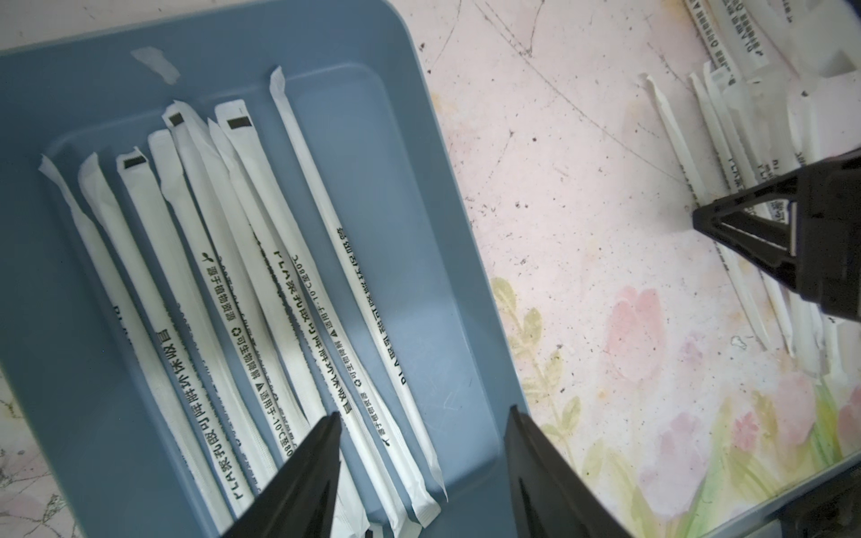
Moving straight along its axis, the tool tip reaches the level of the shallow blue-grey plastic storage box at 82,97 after 81 mm.
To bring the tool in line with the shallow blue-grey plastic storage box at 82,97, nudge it left.
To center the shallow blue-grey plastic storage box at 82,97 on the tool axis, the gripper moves 146 mm left and 89 mm up.
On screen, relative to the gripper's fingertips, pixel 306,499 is lower.
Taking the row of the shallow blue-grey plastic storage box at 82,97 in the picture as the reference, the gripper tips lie below it.
